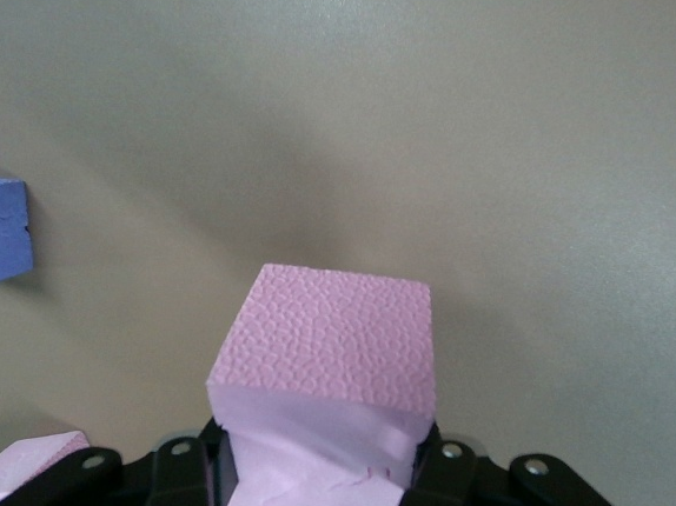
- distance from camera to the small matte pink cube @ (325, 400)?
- 0.114 meters
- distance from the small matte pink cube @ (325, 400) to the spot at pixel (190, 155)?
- 0.201 meters
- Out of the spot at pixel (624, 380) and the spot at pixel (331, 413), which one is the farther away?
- the spot at pixel (624, 380)
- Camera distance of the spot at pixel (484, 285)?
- 0.256 meters
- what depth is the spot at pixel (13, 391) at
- 0.351 meters
